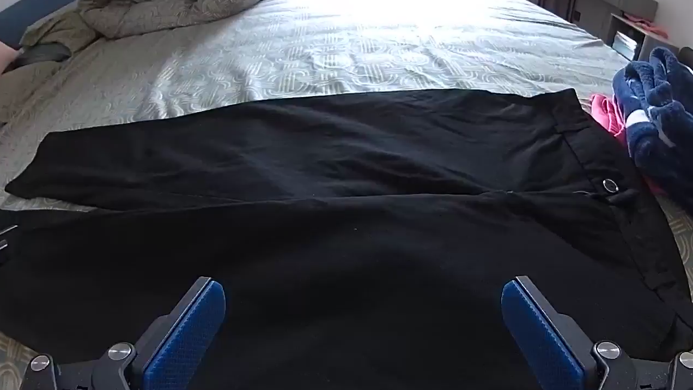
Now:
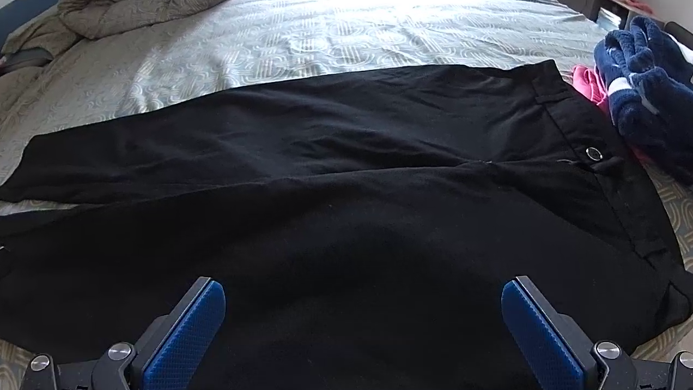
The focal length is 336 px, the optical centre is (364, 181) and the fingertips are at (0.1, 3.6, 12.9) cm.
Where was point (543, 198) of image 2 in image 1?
[559, 228]
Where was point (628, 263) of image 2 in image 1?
[637, 294]
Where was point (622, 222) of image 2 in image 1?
[633, 253]
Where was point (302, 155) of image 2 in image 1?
[324, 174]
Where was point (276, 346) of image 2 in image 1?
[293, 363]
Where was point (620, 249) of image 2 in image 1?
[630, 280]
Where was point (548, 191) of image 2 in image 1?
[564, 222]
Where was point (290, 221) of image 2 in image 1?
[311, 242]
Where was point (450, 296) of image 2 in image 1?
[466, 321]
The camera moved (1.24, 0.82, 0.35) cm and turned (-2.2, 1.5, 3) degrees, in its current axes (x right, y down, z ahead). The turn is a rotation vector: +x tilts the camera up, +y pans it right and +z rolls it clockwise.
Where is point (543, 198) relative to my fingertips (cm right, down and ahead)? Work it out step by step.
In image 1: (559, 228)
Lens distortion: too large to triangulate
Estimated depth ≈ 25.0 cm
Right of the camera ≈ 14.9 cm
Down from the camera ≈ 1.4 cm
Offset = (right, down, depth) - fingertips = (14.9, 1.4, 25.0) - (0.1, 3.6, 12.9) = (14.8, -2.2, 12.1) cm
Between the fingers? no
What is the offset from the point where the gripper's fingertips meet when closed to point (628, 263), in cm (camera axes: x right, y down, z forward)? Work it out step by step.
In image 1: (637, 294)
Lens distortion: too large to triangulate
Estimated depth ≈ 19.8 cm
Right of the camera ≈ 20.8 cm
Down from the camera ≈ 6.4 cm
Offset = (right, down, depth) - fingertips = (20.8, 6.4, 19.8) - (0.1, 3.6, 12.9) = (20.7, 2.8, 6.9) cm
Between the fingers? no
